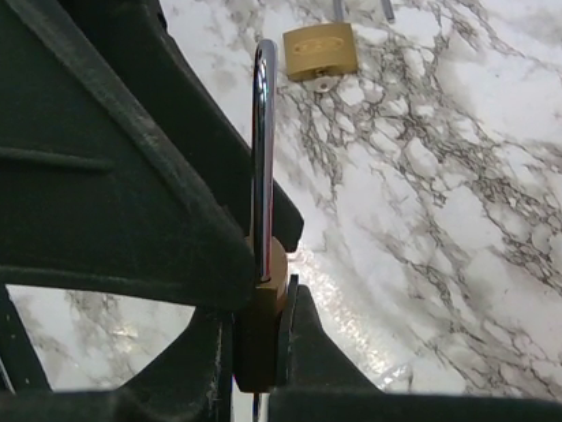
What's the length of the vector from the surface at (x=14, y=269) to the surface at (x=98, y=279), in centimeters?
Looks like 1.6cm.

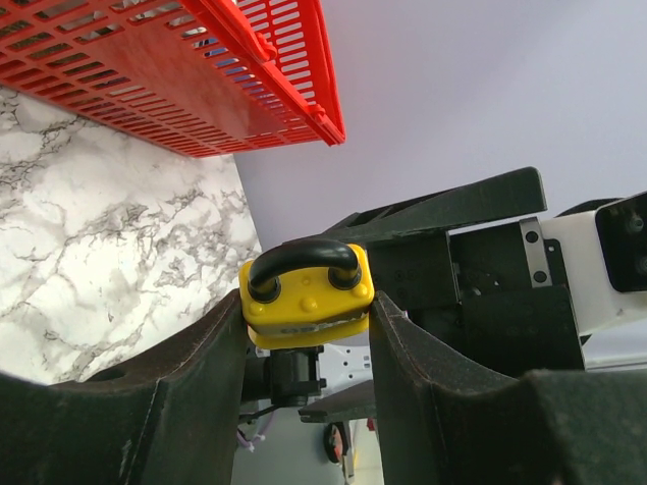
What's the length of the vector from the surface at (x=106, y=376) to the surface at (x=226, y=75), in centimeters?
Looks like 34.0cm.

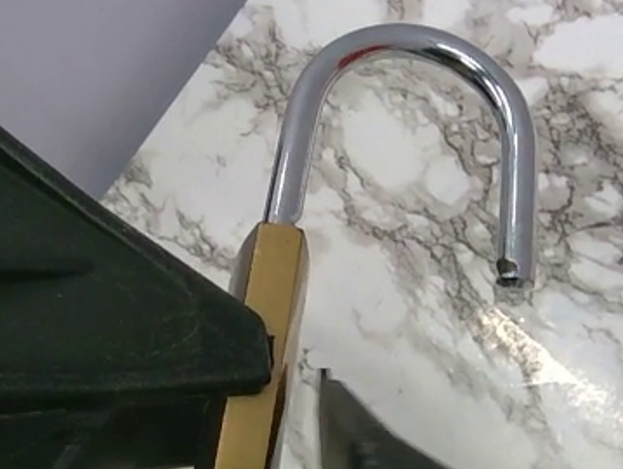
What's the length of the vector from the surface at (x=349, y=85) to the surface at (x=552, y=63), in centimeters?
Looks like 12.9cm.

